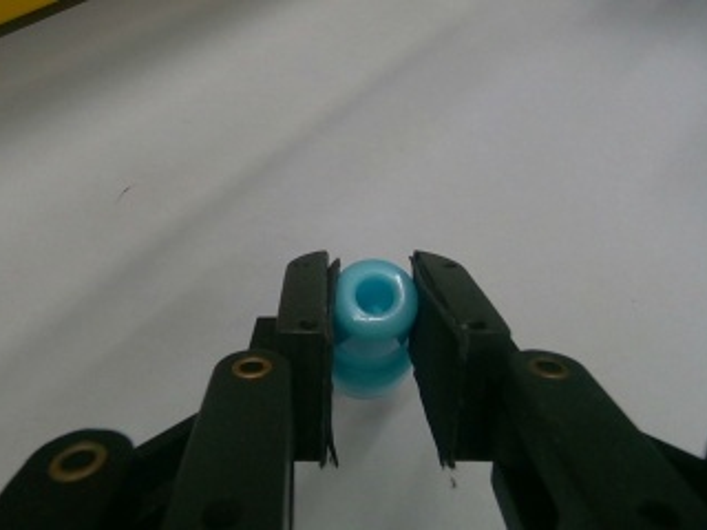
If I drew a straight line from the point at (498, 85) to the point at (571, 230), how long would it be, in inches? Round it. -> My estimate is 3 inches.
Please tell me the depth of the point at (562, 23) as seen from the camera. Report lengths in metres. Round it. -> Roughly 0.25 metres from the viewpoint.
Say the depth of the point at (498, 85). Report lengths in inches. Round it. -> It's 8 inches away.
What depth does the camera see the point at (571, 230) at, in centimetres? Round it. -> 18 centimetres, roughly.
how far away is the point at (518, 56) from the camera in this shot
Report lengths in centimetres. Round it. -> It's about 23 centimetres away.
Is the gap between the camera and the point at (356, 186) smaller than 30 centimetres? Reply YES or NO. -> YES
